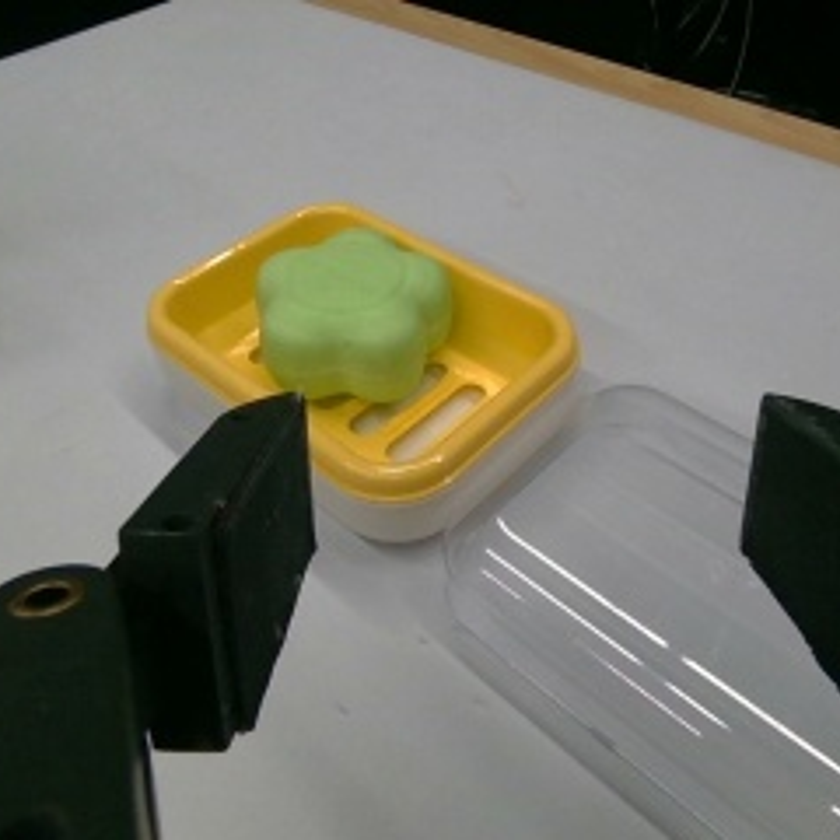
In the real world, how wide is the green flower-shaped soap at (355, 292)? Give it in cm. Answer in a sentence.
For the green flower-shaped soap at (355, 292), the width is 6.0 centimeters.
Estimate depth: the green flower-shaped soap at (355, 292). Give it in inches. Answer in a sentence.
From where the picture was taken, the green flower-shaped soap at (355, 292) is about 9.4 inches away.
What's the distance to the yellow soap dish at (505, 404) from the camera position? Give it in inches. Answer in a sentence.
The z-distance from the camera to the yellow soap dish at (505, 404) is 8.6 inches.
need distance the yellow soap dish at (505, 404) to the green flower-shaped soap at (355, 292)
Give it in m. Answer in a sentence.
Going straight from the yellow soap dish at (505, 404) to the green flower-shaped soap at (355, 292) covers 0.062 meters.
